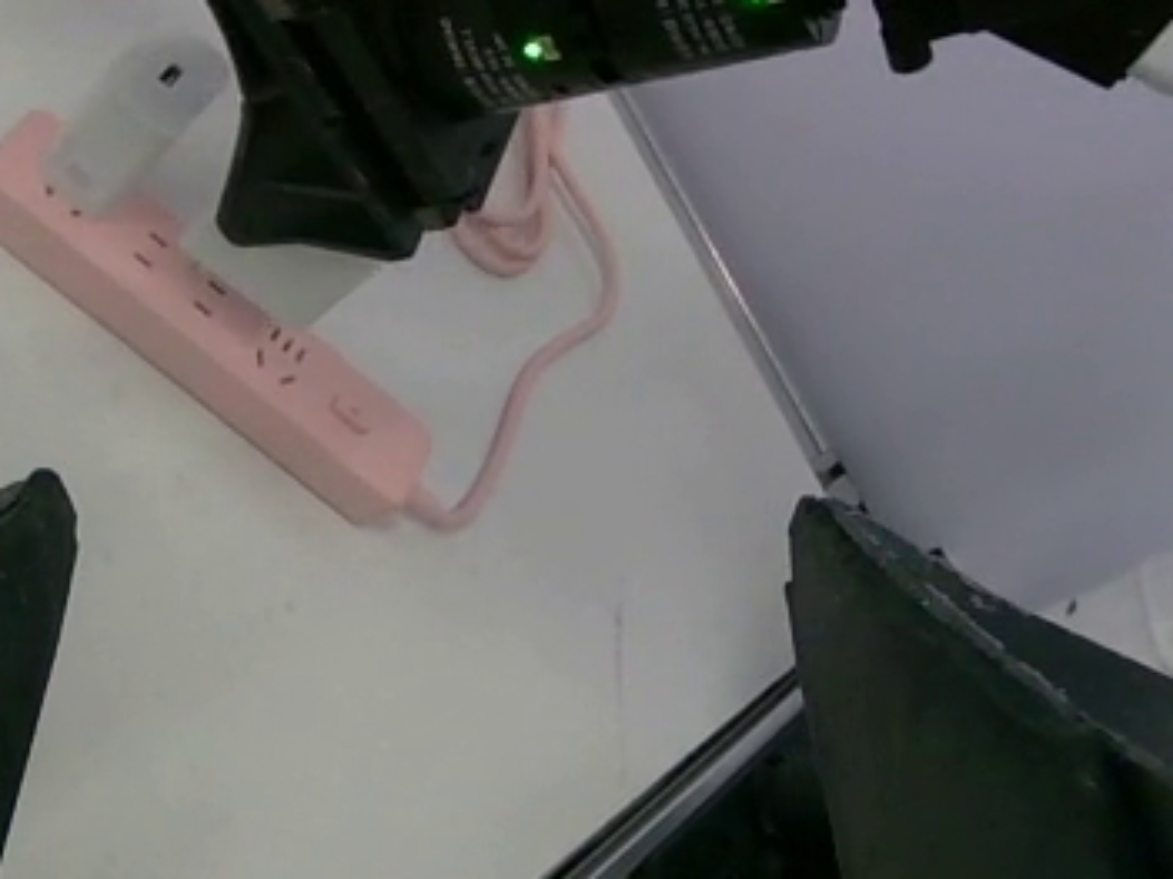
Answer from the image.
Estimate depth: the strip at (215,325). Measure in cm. Approx. 48.9 centimetres.
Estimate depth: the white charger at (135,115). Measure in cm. Approx. 43.6 centimetres.
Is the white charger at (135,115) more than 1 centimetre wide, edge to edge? Yep.
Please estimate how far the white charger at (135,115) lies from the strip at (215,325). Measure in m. Approx. 0.088 metres.
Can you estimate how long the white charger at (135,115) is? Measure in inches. Approx. 2.9 inches.
